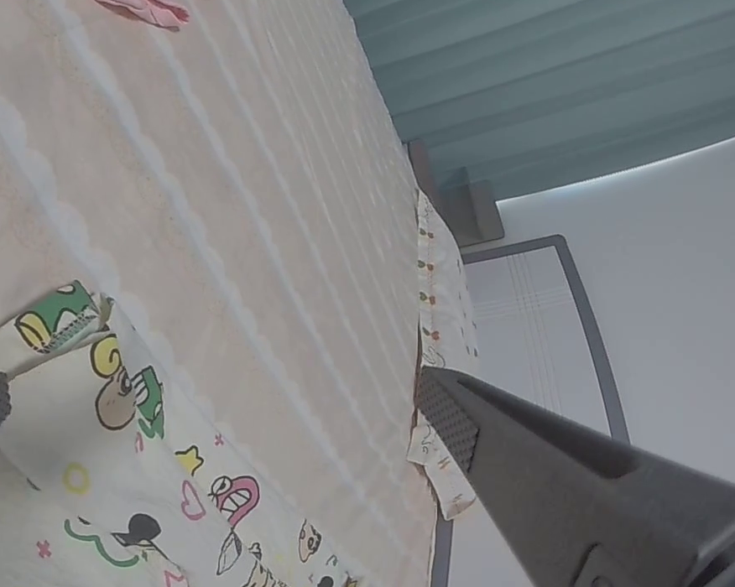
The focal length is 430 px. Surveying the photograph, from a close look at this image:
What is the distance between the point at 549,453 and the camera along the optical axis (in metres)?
0.073

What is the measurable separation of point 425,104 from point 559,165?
62.1cm

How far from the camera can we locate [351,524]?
0.489 m

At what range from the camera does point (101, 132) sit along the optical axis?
0.185m

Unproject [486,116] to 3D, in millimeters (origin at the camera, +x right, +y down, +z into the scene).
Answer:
(476, -629, 1601)

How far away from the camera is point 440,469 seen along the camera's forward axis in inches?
34.22

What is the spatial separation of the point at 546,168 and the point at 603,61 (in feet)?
1.549

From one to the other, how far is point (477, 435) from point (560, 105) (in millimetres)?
1772

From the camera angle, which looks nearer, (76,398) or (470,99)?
(76,398)

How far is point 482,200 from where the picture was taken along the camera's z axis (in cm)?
179.3

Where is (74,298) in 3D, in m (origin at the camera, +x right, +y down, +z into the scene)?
(-0.119, 0.008, 0.157)

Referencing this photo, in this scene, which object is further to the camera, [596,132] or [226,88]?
[596,132]

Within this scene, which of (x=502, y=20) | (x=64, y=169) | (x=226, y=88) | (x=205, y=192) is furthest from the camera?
(x=502, y=20)

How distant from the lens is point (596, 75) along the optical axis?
57.52 inches

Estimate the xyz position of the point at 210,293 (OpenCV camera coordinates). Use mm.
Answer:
(-100, 2, 273)

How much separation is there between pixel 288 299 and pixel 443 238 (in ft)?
2.860

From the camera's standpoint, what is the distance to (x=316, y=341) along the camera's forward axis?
442mm

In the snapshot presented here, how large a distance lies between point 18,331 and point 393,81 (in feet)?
5.177

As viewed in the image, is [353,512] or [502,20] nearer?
[353,512]

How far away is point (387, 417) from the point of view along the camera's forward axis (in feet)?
2.190

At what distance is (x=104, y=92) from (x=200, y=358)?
0.169m

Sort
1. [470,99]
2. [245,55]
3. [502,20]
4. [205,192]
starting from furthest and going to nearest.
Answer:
1. [470,99]
2. [502,20]
3. [245,55]
4. [205,192]

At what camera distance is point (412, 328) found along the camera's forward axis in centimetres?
93.0
